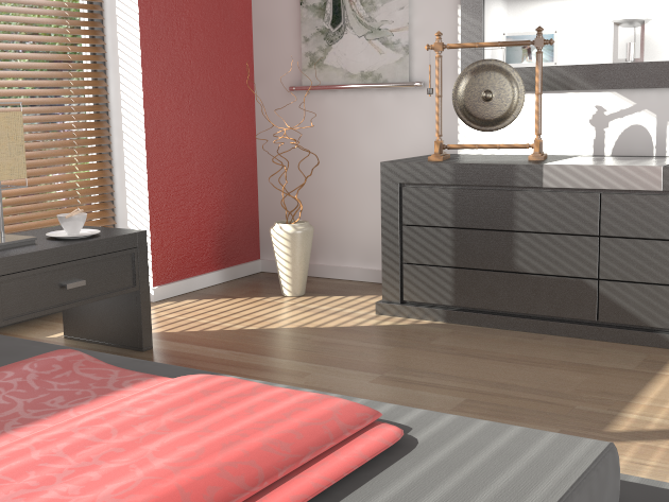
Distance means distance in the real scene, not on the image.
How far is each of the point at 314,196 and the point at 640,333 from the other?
1.80 metres

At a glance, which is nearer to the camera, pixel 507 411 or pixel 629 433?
pixel 629 433

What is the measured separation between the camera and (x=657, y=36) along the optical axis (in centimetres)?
385

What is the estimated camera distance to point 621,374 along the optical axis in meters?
2.92

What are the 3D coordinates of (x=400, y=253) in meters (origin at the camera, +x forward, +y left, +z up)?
(3.70, -0.26, -0.01)

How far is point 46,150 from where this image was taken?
3822mm

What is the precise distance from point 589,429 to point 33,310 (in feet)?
5.39

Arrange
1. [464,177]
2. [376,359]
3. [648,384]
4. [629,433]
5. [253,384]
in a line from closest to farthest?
[253,384] → [629,433] → [648,384] → [376,359] → [464,177]

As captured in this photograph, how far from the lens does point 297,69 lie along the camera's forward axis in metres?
4.47

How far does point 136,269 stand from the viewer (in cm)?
320

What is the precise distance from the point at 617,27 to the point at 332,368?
1.86m

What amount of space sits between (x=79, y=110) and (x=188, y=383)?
2.47 m

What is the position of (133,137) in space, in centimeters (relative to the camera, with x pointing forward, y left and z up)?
(401, 86, 49)

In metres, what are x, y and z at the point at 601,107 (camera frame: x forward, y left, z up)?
(3.76, -1.05, 0.57)

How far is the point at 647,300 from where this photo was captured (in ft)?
10.6

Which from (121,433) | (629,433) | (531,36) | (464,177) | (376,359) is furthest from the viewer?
(531,36)

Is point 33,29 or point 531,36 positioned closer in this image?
point 33,29

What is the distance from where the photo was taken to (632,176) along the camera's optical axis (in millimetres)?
3182

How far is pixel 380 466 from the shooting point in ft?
4.67

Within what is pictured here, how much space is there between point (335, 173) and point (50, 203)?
4.40ft

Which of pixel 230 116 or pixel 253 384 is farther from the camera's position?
pixel 230 116

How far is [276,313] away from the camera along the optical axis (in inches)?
150

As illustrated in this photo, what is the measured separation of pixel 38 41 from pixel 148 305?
1.26 m
